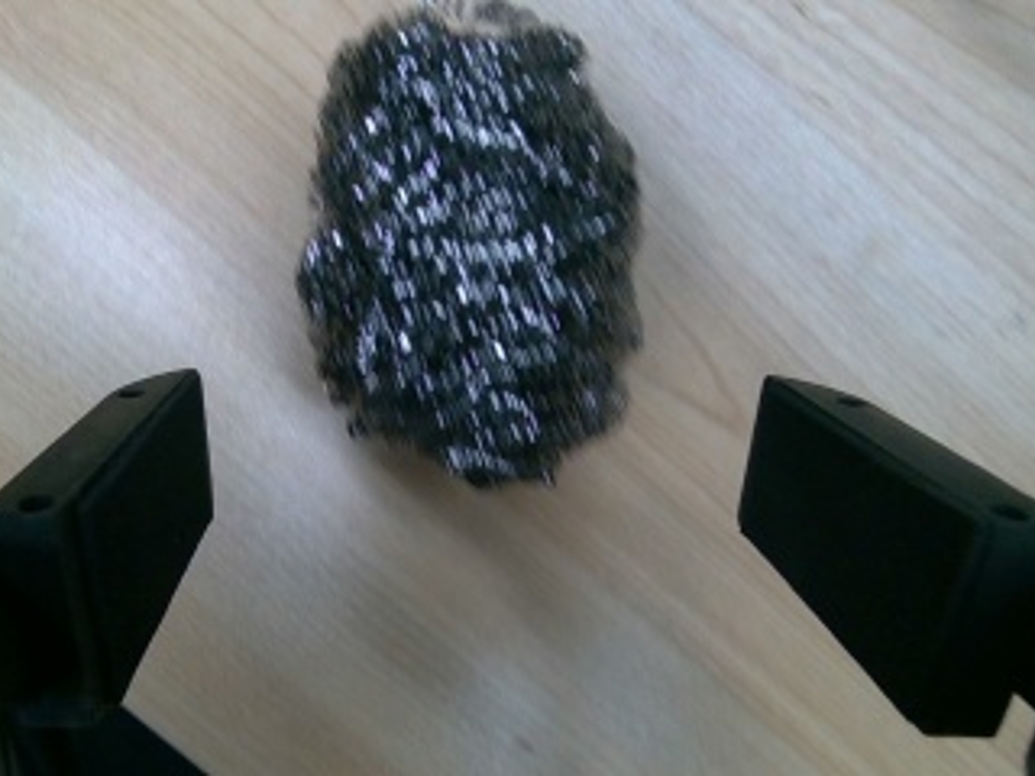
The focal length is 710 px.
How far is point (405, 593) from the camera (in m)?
0.147
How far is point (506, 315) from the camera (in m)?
0.093
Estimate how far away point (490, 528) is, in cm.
14.4
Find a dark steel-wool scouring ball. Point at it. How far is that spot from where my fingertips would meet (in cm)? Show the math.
Where the fingertips would meet: at (471, 428), depth: about 11.2 cm
Dark steel-wool scouring ball: at (467, 292), depth: about 9.2 cm
Forward = object depth - fingertip depth = 9.2 - 11.2 = -2.0 cm
Right of the fingertips: about -0.2 cm
Down from the fingertips: about -1.9 cm
Total distance = sqrt(forward^2 + right^2 + down^2) = sqrt((-2.0)^2 + (-0.2)^2 + (-1.9)^2) = 2.8 cm
